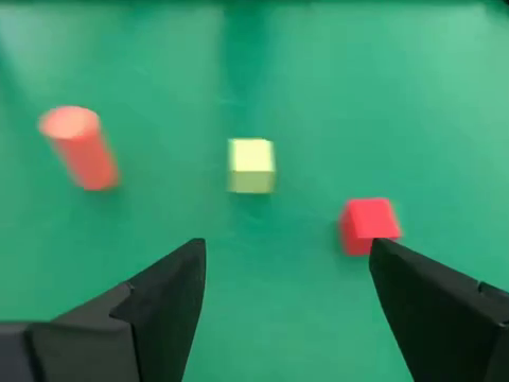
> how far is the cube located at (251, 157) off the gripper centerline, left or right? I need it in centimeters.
1.4 centimeters left
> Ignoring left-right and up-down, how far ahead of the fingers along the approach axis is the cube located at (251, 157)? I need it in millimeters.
148 millimeters
